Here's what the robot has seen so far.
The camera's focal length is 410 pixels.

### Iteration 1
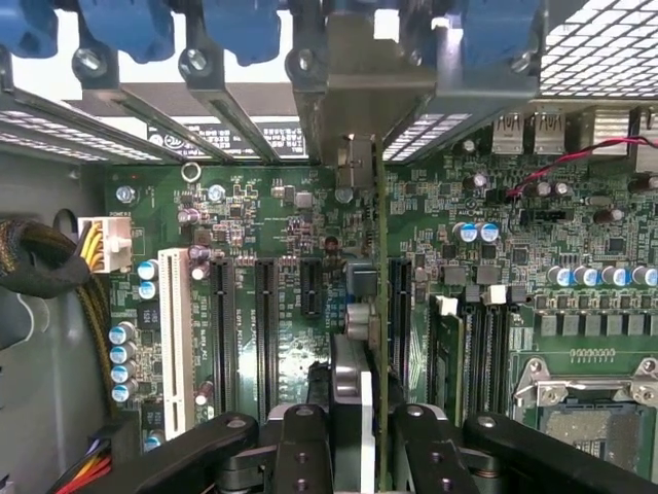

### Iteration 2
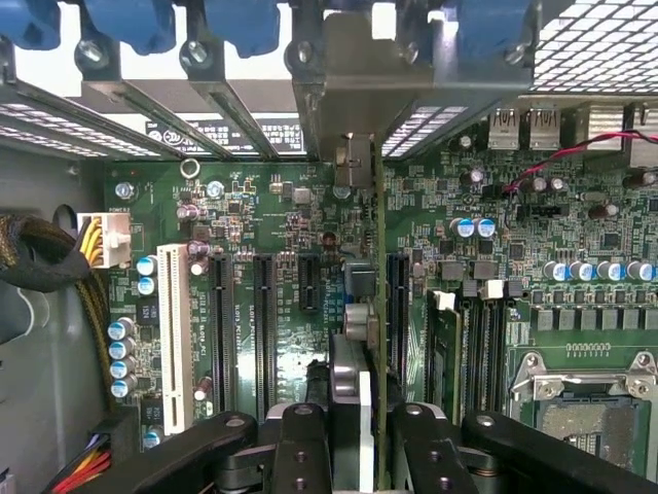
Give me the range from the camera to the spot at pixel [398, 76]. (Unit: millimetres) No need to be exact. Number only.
80
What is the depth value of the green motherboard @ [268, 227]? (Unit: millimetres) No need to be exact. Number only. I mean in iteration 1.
186
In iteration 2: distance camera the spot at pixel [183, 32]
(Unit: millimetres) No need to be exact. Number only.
74
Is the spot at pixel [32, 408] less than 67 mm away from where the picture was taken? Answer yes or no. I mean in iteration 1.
No.
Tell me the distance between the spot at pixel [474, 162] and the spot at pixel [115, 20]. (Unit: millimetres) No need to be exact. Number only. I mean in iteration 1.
157
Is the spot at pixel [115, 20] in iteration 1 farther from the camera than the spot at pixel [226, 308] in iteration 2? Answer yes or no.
No.
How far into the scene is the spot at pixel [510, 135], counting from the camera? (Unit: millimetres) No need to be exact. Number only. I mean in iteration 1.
168
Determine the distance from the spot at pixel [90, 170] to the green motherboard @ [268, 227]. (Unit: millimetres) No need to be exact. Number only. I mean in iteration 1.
84
